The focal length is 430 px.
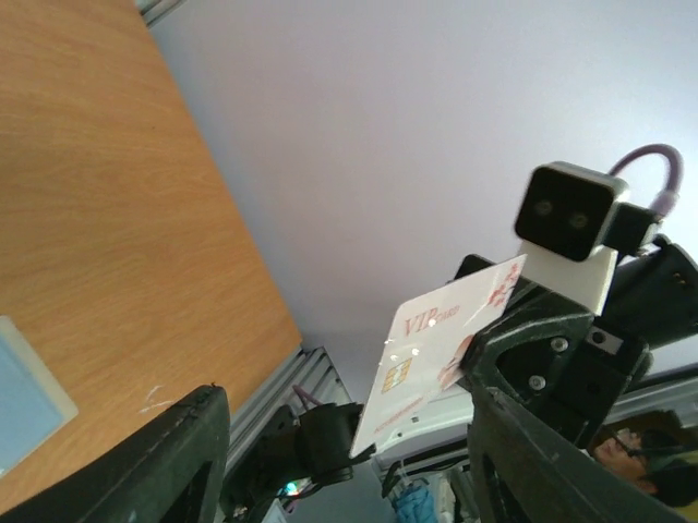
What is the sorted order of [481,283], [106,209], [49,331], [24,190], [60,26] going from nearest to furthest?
1. [481,283]
2. [49,331]
3. [24,190]
4. [106,209]
5. [60,26]

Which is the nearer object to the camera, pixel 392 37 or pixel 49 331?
pixel 49 331

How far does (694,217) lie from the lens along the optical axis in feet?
2.11

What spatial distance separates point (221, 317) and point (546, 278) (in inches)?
19.32

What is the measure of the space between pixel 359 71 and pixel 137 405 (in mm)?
609

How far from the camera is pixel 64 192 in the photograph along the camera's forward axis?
46.1 cm

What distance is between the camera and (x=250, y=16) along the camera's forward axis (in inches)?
30.13

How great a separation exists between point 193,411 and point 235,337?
22.22 inches

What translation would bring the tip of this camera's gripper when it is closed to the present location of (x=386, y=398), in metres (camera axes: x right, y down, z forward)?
(0.011, 0.006, 0.027)

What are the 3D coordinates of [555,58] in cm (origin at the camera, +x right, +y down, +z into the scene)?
(32.5, -31.0, 65.5)

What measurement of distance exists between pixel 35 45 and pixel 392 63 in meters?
0.50

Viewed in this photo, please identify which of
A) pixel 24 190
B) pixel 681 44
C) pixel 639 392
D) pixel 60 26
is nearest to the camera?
pixel 24 190

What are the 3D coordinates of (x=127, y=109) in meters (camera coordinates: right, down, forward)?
(-0.320, -0.218, 0.620)

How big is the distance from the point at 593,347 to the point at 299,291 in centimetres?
65.5

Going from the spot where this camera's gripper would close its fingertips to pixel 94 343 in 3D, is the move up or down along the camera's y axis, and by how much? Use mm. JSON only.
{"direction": "down", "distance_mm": 51}

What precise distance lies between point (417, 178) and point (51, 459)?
2.025 feet

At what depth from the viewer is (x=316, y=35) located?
74.1 centimetres

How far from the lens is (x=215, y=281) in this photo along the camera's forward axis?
2.095 ft

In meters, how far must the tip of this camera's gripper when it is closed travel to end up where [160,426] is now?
0.04

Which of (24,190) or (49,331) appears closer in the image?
(49,331)

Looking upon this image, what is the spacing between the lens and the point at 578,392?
0.21 m

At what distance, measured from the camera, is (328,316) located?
0.83m

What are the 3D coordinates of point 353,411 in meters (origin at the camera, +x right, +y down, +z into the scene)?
(0.010, 0.183, 0.509)

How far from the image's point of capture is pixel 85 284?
0.44 metres

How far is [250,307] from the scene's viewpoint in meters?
0.69

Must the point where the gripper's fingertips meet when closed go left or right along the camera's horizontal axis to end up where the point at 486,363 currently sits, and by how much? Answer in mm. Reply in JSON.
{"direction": "right", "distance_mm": 53}

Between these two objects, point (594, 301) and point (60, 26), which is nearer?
point (594, 301)
